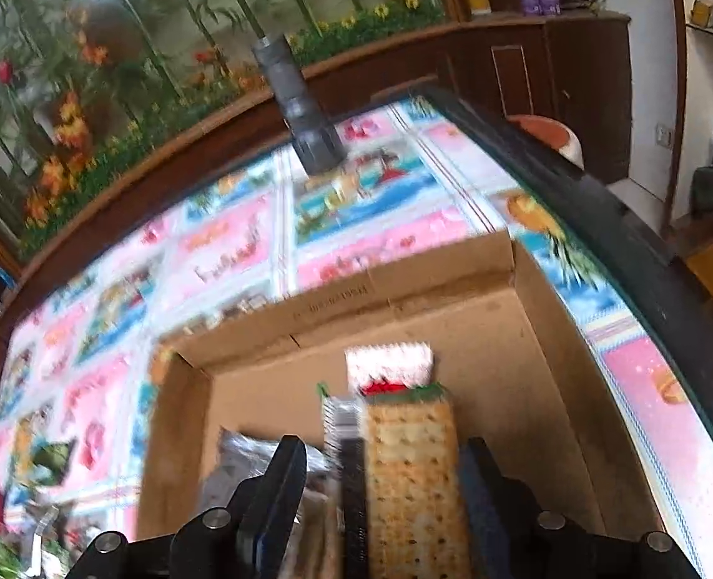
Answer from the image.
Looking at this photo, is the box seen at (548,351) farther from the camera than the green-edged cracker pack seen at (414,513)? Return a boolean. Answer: true
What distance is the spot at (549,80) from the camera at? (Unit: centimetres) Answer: 100.0
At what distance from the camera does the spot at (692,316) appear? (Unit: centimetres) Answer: 14.3
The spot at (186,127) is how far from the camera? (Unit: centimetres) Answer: 105.8
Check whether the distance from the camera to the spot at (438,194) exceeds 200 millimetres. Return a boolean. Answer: true
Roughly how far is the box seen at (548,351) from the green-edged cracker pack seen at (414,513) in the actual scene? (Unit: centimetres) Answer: 9.9
